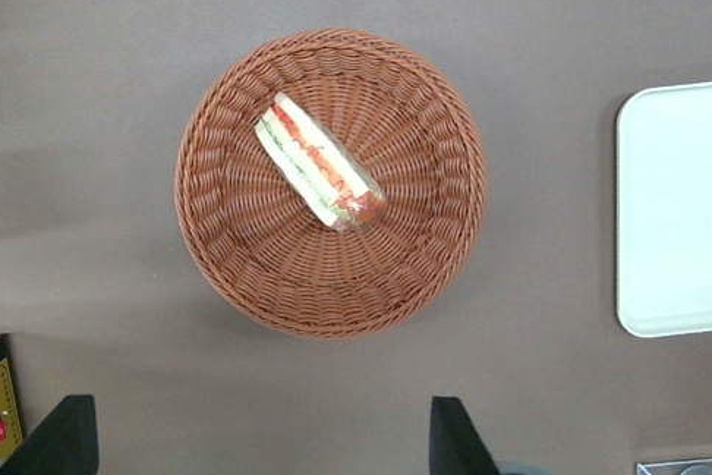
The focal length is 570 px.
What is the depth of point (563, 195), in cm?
59.3
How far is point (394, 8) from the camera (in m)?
0.557
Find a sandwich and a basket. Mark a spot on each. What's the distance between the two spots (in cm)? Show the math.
Sandwich: at (318, 163), depth ≈ 48.5 cm
Basket: at (232, 245), depth ≈ 58.1 cm
Offset across the image ≈ 11.4 cm
Depth offset = 58.1 − 48.5 = 9.6 cm
Straight-line distance = √(offset across the image² + depth offset²) = √(11.4² + 9.6²) = 14.9 cm
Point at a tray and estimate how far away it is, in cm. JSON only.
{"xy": [702, 208], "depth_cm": 59.4}
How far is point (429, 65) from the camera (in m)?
0.511
